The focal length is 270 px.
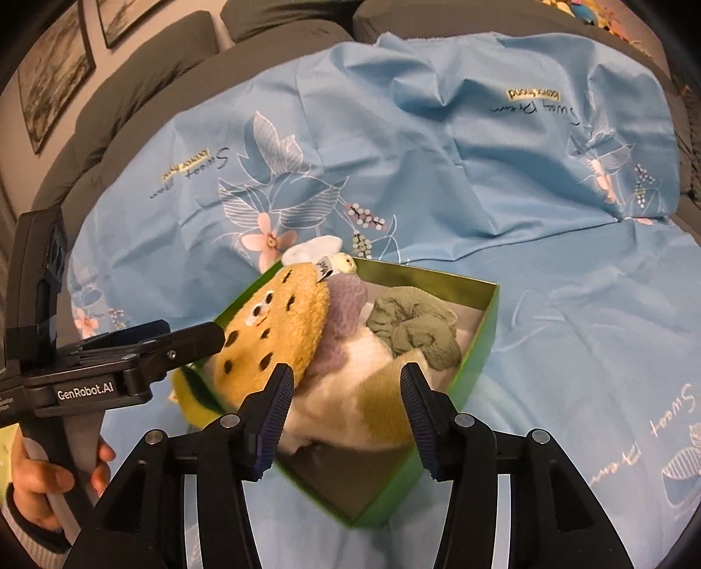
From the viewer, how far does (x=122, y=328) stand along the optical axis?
46.7 cm

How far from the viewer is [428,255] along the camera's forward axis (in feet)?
1.251

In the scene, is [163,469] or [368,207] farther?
[368,207]

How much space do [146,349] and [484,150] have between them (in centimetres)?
41.2

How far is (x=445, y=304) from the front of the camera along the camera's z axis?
24.1 centimetres

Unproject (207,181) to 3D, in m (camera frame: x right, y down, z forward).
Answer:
(-0.203, -0.170, 0.327)

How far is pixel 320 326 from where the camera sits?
16.6 cm

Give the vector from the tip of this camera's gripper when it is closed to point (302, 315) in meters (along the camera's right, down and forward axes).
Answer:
(-0.029, -0.026, 0.032)

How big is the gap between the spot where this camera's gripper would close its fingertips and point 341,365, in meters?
0.071

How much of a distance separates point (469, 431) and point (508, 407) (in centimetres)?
16.7

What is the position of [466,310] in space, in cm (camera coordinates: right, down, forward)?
(11.0, 1.1, 23.4)

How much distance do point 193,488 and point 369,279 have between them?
1.036 feet

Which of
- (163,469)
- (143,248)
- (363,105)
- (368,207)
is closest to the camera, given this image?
(163,469)

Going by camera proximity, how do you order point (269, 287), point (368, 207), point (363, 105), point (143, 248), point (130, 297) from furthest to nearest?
1. point (130, 297)
2. point (143, 248)
3. point (368, 207)
4. point (363, 105)
5. point (269, 287)

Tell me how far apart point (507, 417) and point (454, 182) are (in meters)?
0.287

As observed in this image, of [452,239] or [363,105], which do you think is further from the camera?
[452,239]

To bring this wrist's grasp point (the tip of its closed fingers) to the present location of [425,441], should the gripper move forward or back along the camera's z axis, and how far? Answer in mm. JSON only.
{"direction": "back", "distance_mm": 51}

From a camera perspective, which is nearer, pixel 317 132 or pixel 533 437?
pixel 533 437

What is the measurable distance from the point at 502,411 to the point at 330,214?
11.55 inches

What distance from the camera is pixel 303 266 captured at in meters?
0.196

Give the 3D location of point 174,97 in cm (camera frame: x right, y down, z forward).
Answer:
(-38.5, -44.8, 37.7)

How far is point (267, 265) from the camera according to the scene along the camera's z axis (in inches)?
14.01

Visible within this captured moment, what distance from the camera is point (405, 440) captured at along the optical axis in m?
0.141

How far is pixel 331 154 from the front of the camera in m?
0.288

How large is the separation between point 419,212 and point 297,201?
0.544 ft

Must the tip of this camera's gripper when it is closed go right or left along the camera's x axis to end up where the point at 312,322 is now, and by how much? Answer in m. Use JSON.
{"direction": "left", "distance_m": 0.023}

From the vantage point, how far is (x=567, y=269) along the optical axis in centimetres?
26.3
